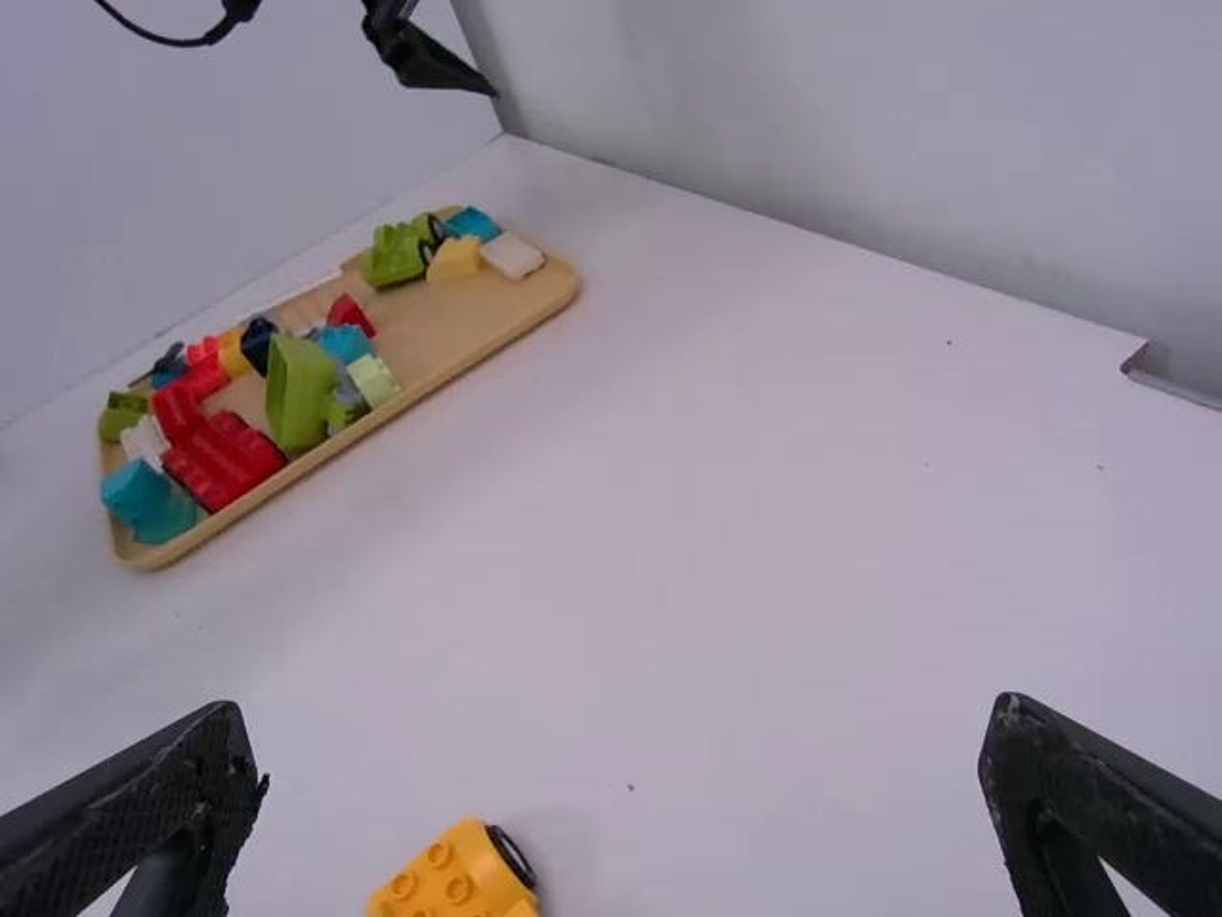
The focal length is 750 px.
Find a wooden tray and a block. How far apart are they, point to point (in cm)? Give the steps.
Wooden tray: at (440, 329), depth ≈ 58.9 cm
Block: at (455, 262), depth ≈ 63.2 cm
Difference in the image plane ≈ 6.5 cm
Depth difference = 63.2 - 58.9 = 4.3 cm
Total distance = √(difference in the image plane² + depth difference²) = √(6.5² + 4.3²) = 7.8 cm
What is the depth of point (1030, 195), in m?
0.41
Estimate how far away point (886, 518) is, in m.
0.35
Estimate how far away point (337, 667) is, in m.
0.38
